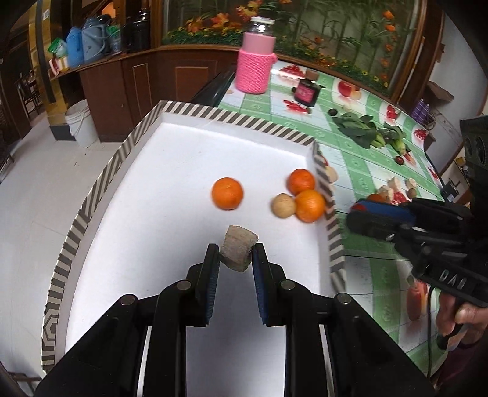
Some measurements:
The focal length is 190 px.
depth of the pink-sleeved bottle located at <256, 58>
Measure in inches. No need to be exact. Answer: approx. 12 in
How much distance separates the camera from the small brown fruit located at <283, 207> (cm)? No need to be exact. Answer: approx. 18 cm
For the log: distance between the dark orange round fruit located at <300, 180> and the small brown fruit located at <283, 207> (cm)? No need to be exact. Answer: approx. 4 cm
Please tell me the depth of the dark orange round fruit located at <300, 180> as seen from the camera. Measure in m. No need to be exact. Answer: approx. 0.20 m
